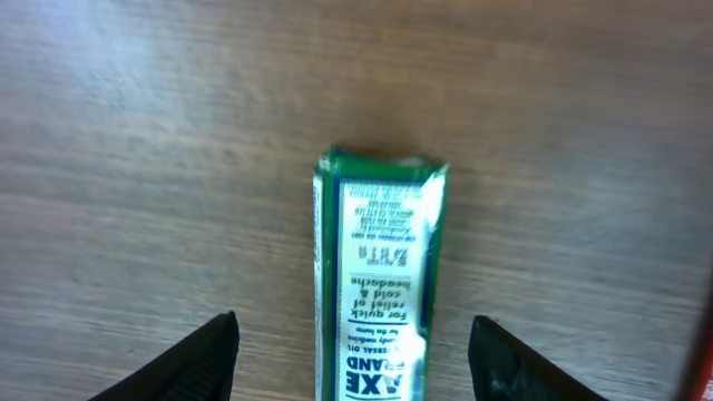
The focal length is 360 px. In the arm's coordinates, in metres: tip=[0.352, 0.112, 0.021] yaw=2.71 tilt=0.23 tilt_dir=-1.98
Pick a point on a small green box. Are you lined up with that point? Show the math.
Small green box: at (378, 266)
Going straight down, the gripper lands at: (352, 323)
Gap right in the image ≈ 0.007 m
Gap up in the image ≈ 0.016 m
Image right, in the arm's axes = (cos(yaw), sin(yaw)) = (cos(2.71), sin(2.71)) = (-0.908, 0.418)
Image up, in the arm's axes = (-sin(yaw), cos(yaw)) = (-0.418, -0.908)
Move = gap right × image right + gap up × image up = 0.007 × (-0.908, 0.418) + 0.016 × (-0.418, -0.908) = (-0.013, -0.012) m
Goal = tip + move = (0.352, 0.112) + (-0.013, -0.012) = (0.339, 0.100) m
Distance to move = √((-0.013)² + (-0.012)²) = 0.018 m
Lined up (within 0.02 m)? 0.018 < 0.02, so yes
